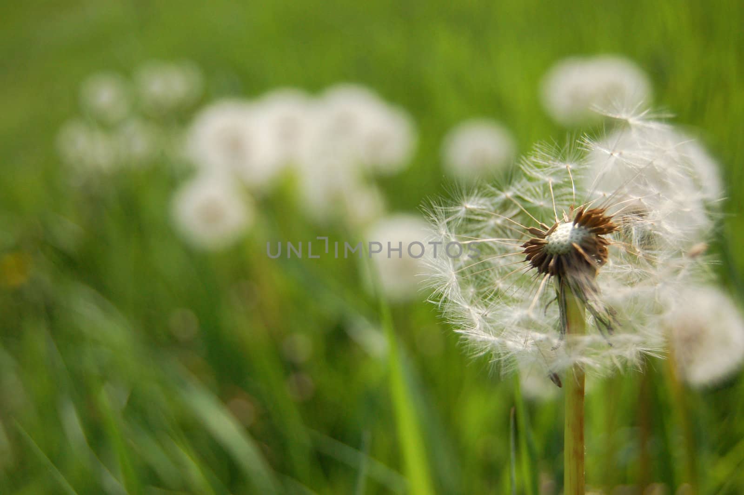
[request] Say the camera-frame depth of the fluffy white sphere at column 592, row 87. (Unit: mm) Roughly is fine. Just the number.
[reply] 332
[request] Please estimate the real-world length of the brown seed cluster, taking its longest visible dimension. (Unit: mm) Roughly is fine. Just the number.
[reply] 15
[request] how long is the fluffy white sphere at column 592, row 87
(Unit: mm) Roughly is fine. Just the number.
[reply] 45
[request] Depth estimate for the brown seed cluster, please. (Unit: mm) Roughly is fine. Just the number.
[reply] 123
